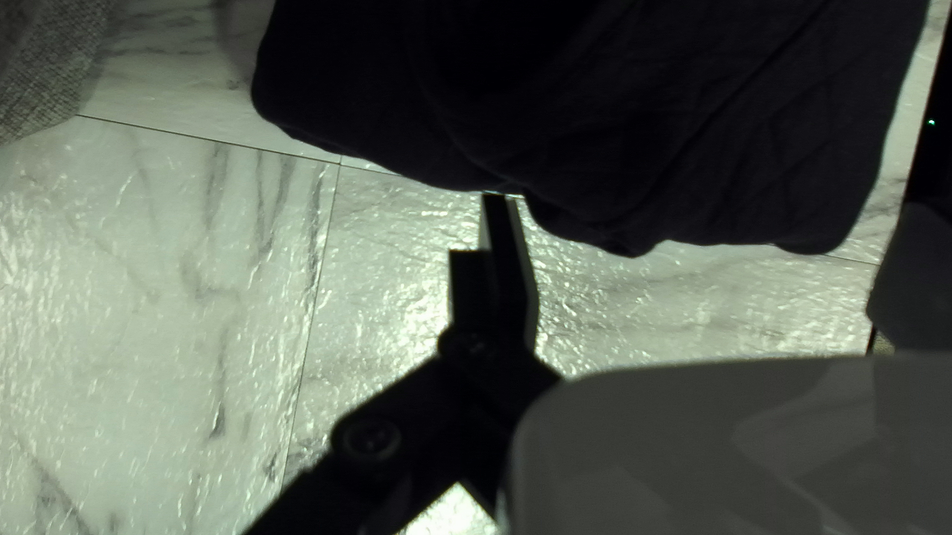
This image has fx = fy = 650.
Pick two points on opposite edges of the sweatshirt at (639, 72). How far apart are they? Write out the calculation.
Real span ≈ 22.1 cm
Opposite edges: (254, 72), (906, 72)
Span in the image = 906 - 254 = 652 px
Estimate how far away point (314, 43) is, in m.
0.199
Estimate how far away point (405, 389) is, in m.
0.101
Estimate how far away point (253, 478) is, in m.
0.263
